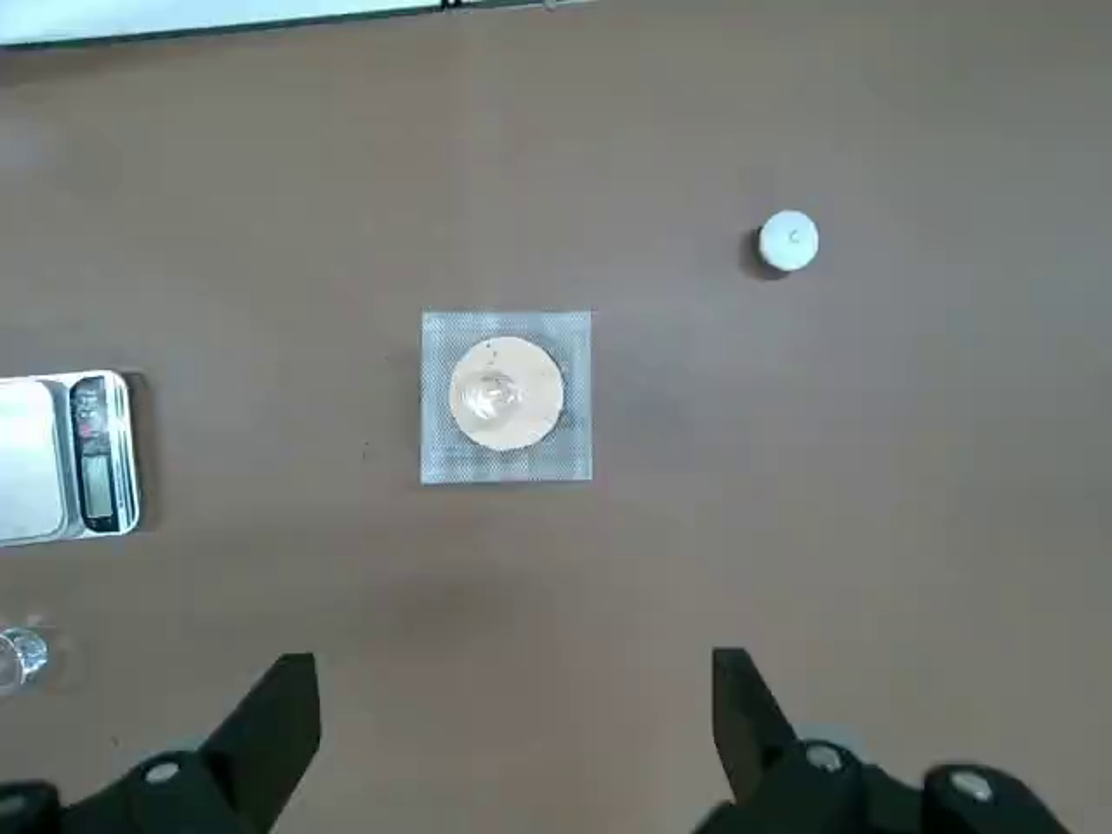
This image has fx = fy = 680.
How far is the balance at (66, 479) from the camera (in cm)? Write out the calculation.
Real size ~ 14.5 cm
Opposite edges: (57, 375), (72, 538)
Size in pixels = sqrt((72 - 57)**2 + (538 - 375)**2) = 164 px
Depth = focal length * real size / size in pixels = 680 * 14.5 / 164 = 60.1 cm
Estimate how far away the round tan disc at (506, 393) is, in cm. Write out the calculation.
Real size ~ 8.2 cm
Opposite edges: (506, 337), (506, 449)
Size in pixels = 449 - 337 = 112 px
Depth = focal length * real size / size in pixels = 680 * 8.2 / 112 = 49.8 cm
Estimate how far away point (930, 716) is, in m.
0.624
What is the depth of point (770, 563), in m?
0.623
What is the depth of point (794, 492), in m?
0.622
